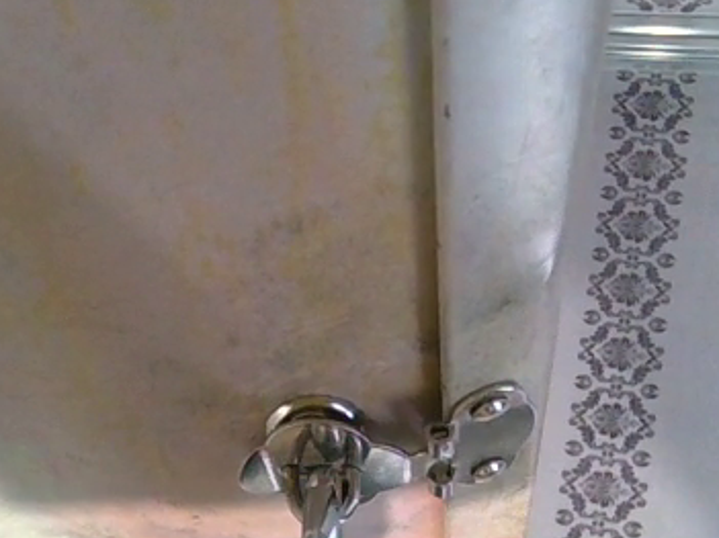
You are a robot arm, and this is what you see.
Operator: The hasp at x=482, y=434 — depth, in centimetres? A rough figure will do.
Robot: The depth is 10 centimetres.
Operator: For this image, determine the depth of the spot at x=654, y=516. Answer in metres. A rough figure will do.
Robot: 0.67 metres or so.
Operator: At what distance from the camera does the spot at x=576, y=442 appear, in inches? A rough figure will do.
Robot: The depth is 28 inches.
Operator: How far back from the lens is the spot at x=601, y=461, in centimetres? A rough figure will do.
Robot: Approximately 69 centimetres.
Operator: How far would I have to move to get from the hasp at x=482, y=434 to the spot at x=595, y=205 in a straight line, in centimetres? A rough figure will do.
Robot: roughly 70 centimetres
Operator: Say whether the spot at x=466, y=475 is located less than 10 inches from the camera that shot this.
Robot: yes
